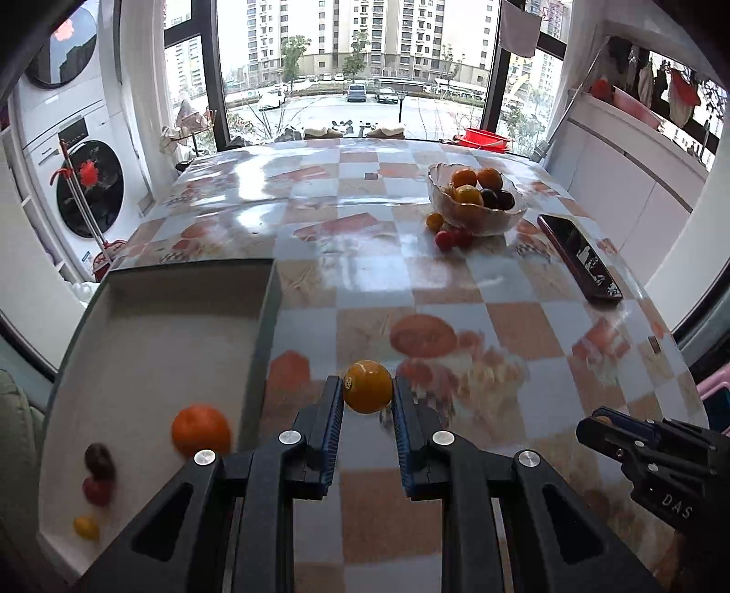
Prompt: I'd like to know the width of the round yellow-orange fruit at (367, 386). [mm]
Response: Approx. 20 millimeters

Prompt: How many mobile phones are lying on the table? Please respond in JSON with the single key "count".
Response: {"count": 1}

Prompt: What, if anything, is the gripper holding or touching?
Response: A small, round, orange-yellow fruit

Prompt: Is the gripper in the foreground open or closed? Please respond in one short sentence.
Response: The gripper is partly closed, with its jaws gripping an object between their tips.

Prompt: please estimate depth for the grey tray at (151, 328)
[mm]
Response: Approx. 196 millimeters

